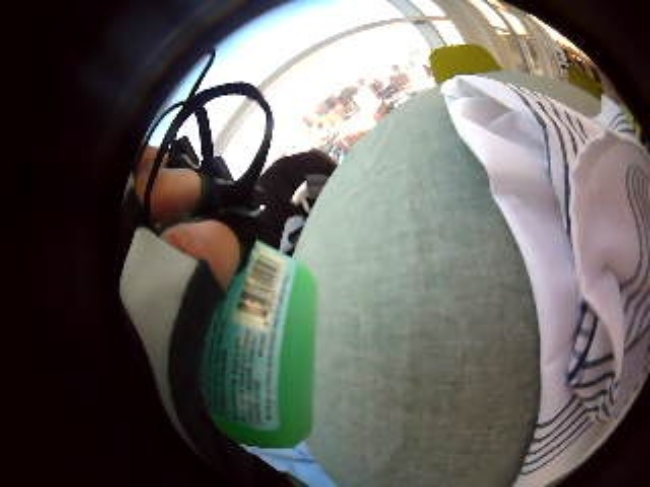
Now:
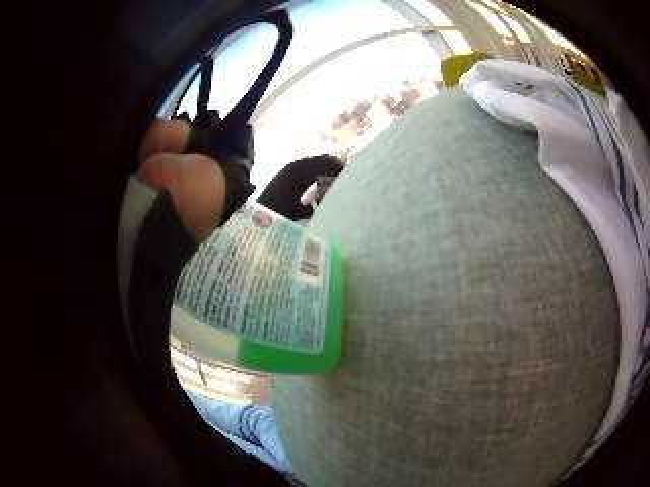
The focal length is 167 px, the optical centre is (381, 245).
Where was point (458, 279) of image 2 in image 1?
[418, 281]
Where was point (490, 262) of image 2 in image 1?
[439, 271]
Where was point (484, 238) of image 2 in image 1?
[437, 253]
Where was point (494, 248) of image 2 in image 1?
[443, 261]
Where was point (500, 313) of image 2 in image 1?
[443, 305]
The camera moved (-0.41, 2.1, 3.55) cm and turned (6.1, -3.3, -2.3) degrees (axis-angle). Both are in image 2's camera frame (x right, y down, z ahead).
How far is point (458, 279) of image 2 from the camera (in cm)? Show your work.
Match in image 1: (418, 281)
Lens distortion: too large to triangulate
Depth ≈ 6.6 cm
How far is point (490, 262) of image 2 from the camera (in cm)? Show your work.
Match in image 1: (439, 271)
Lens distortion: too large to triangulate
Depth ≈ 5.9 cm
